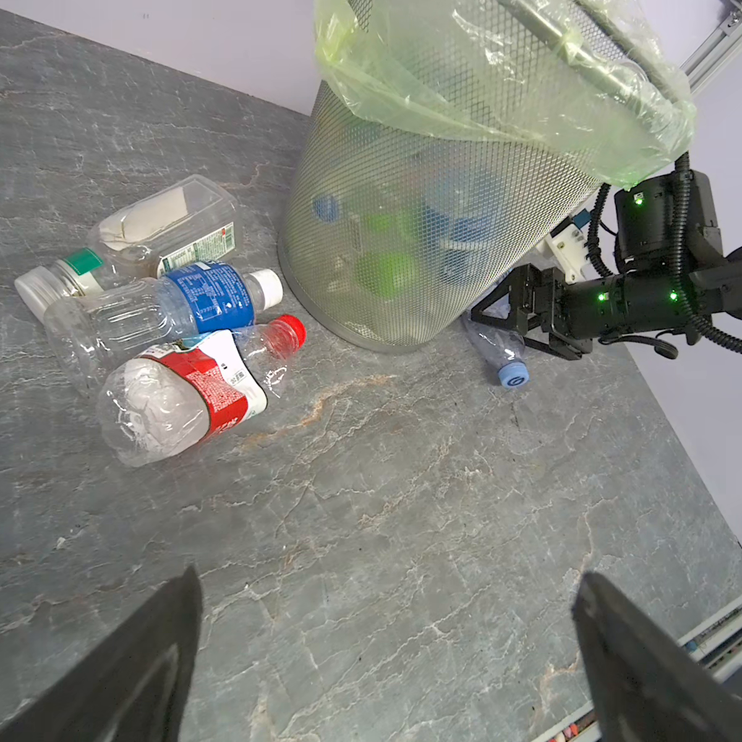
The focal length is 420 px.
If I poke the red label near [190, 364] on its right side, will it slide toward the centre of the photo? no
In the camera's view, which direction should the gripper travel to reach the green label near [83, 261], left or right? left
